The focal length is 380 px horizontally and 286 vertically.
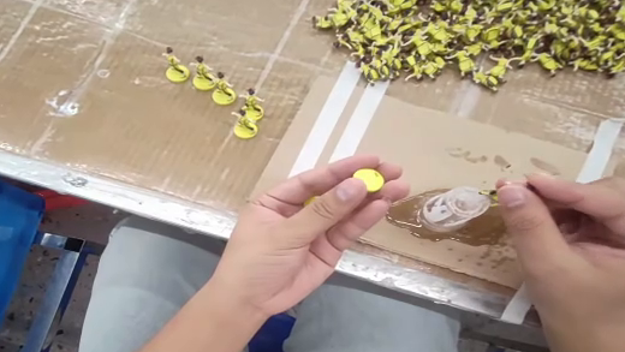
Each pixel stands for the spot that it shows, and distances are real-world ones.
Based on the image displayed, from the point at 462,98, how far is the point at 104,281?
1.250 feet

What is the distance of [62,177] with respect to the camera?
11.04 inches

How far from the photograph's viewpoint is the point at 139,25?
0.344 meters

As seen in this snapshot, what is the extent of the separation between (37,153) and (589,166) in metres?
0.422

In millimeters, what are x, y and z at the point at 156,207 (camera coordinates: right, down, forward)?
(-118, 30, 277)

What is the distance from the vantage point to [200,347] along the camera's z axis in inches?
8.27

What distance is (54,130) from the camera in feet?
0.967

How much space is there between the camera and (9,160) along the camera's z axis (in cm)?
28.1

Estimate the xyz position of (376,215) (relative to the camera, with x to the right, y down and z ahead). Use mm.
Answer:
(35, 30, 214)

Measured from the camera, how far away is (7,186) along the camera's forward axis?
41.0 cm

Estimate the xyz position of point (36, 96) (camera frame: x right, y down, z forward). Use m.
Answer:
(-0.217, -0.081, 0.305)

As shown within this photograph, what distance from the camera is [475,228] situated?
11.55 inches

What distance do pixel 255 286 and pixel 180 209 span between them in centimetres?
10.9

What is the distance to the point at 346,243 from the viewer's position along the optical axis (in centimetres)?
23.2

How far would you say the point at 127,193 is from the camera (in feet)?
0.921

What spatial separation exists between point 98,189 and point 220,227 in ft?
0.336
